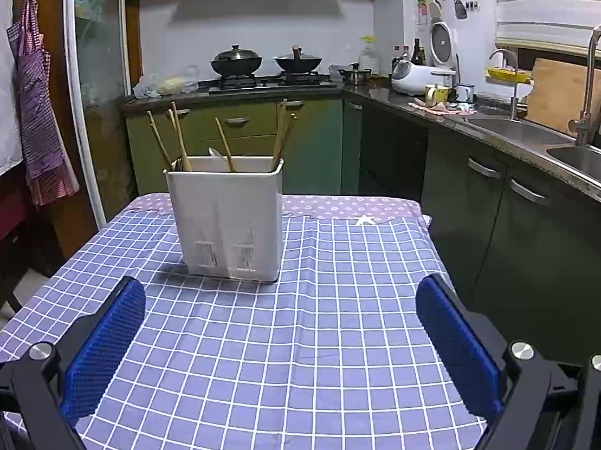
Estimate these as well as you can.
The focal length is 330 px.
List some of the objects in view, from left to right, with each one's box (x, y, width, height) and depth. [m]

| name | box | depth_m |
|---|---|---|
| white utensil holder | [165, 156, 118, 126] | 0.414 |
| black gas stove | [208, 72, 129, 21] | 1.977 |
| black wok | [211, 45, 51, 32] | 1.900 |
| black wok | [275, 45, 47, 29] | 1.949 |
| white rice cooker | [391, 3, 68, 92] | 1.521 |
| stainless steel sink | [466, 116, 106, 31] | 0.879 |

